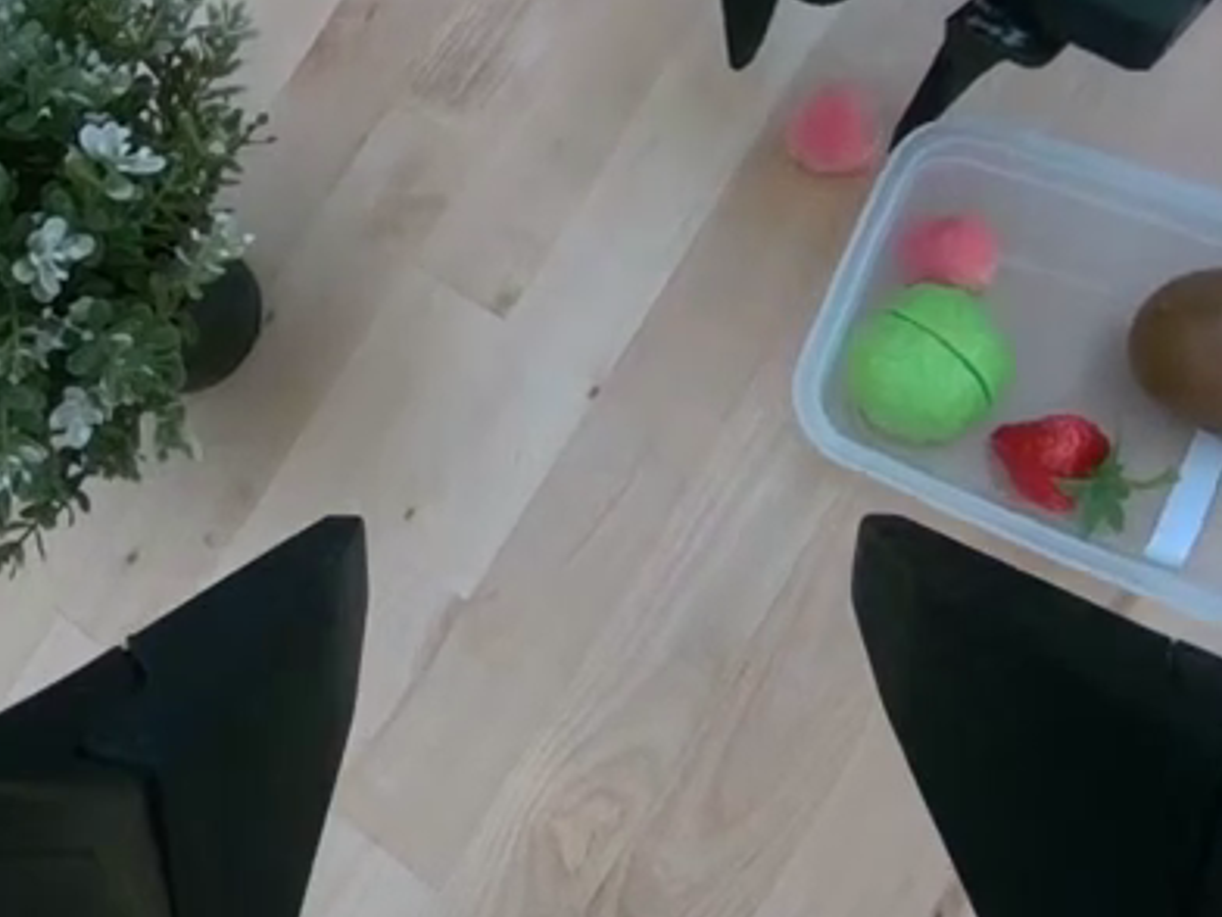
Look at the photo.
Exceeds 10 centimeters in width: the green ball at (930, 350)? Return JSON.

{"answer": false}

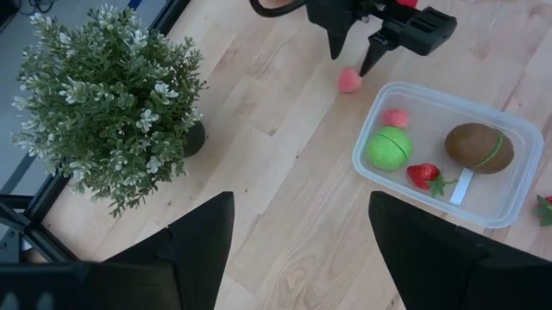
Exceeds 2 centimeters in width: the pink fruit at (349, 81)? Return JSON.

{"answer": true}

